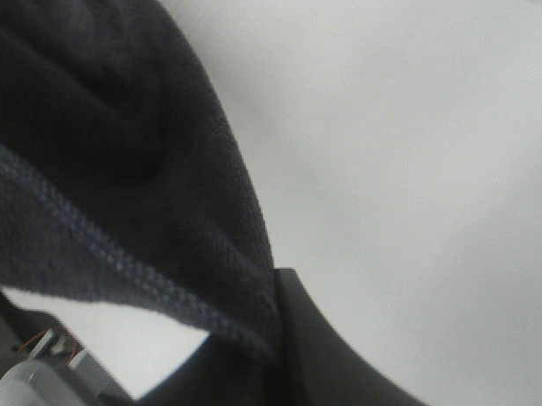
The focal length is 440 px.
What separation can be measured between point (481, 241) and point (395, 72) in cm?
19.5

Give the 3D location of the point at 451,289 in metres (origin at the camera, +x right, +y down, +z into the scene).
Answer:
(0.170, 0.081, 0.421)

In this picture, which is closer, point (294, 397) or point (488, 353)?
point (294, 397)

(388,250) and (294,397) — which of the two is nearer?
(294,397)

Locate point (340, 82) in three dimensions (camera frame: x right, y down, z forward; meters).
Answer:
(0.075, -0.131, 0.475)

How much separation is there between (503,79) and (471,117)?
0.181 feet

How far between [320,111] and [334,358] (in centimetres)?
41.7

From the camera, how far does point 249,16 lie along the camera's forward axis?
1.656ft

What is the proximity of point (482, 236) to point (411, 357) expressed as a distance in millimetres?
133

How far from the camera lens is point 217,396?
6.4 cm

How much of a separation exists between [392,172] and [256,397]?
1.346 ft

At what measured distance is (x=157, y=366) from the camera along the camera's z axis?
458mm

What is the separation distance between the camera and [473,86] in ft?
1.50

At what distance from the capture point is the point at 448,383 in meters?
0.41

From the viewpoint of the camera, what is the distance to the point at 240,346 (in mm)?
80

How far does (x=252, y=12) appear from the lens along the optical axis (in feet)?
1.66

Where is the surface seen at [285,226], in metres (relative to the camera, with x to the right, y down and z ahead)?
(0.015, 0.024, 0.455)

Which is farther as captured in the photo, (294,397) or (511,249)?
(511,249)

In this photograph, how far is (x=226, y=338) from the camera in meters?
0.08

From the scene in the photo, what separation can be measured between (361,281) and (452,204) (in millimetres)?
117

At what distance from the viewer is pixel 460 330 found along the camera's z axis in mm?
414
